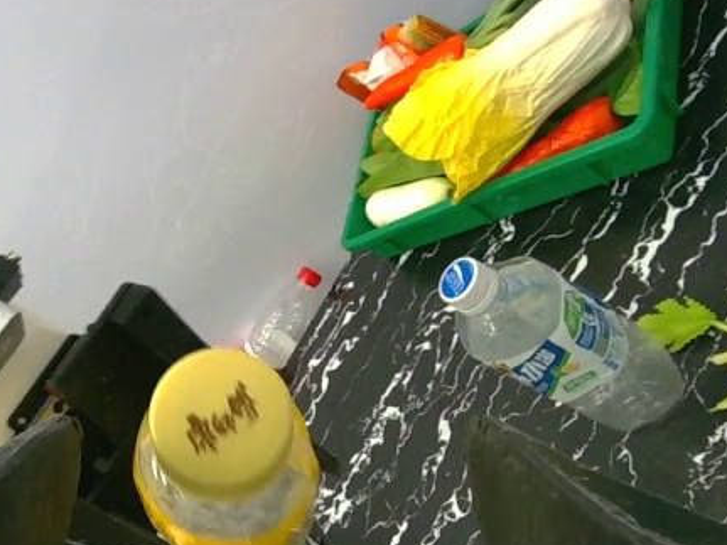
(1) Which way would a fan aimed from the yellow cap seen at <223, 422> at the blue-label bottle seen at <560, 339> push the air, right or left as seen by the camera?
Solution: right
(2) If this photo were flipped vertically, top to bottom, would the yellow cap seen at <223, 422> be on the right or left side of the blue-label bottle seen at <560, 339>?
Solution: left
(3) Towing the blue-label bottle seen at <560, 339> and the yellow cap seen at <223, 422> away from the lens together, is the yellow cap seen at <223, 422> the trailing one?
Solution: yes
